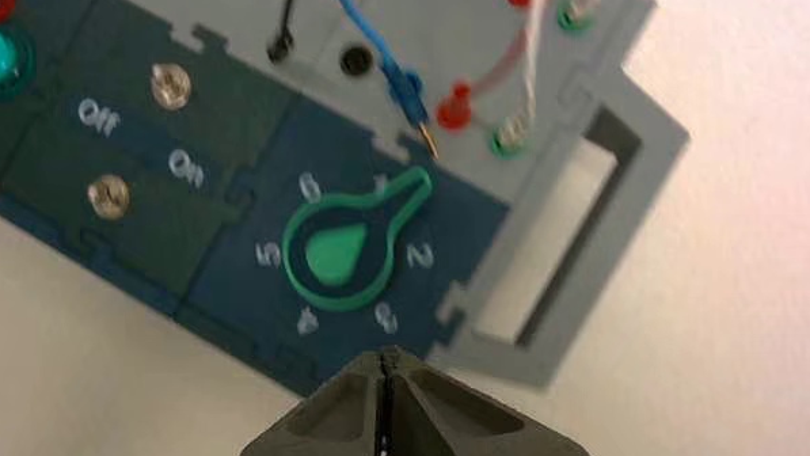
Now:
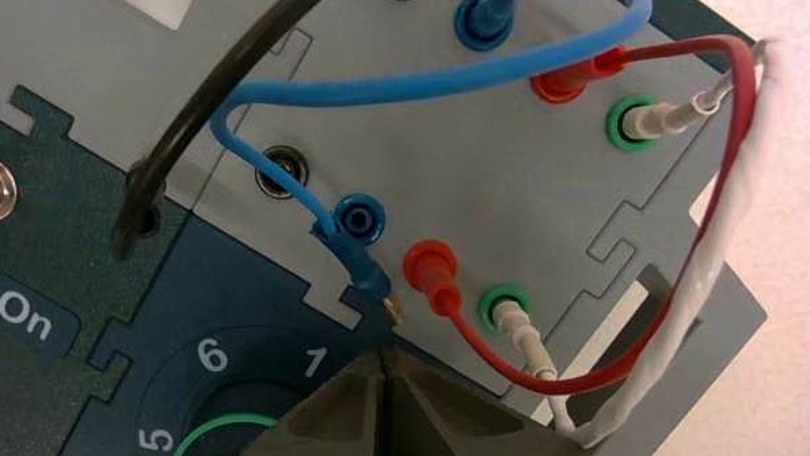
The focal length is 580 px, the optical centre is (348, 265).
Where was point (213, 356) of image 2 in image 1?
[309, 185]
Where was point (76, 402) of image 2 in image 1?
[215, 228]
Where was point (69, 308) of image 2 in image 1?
[215, 161]
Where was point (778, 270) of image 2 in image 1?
[738, 184]
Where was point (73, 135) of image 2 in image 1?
[228, 50]
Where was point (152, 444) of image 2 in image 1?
[265, 254]
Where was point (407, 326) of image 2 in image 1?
[440, 158]
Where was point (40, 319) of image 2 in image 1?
[195, 169]
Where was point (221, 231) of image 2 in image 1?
[317, 102]
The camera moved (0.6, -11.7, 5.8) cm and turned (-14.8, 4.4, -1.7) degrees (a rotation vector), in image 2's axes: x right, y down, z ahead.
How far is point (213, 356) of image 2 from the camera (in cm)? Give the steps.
Same point in image 1: (309, 185)
Lens distortion: small
With the camera's turn undone = (309, 185) rotated by (14.8, -4.4, 1.7) degrees = (264, 20)
Shift in y = 20 - 356 = -336 px
Pixels from centre = 20 - 265 = -245 px
Depth = (focal length · move down - pixels from centre · move ahead) / shift = (580 · (-11.7) - (-245) · 5.8) / (-336) = (-6786 - (-1421)) / (-336) = -5365 / (-336) = 16.0 cm
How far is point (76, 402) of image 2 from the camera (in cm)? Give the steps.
Same point in image 1: (215, 228)
Lens distortion: small
With the camera's turn undone = (215, 228) rotated by (14.8, -4.4, 1.7) degrees = (162, 64)
Shift in y = 64 - 402 = -338 px
Pixels from centre = 64 - 265 = -201 px
Depth = (focal length · move down - pixels from centre · move ahead) / shift = (580 · (-11.7) - (-201) · 5.8) / (-338) = (-6786 - (-1165.8)) / (-338) = -5620.2 / (-338) = 16.6 cm
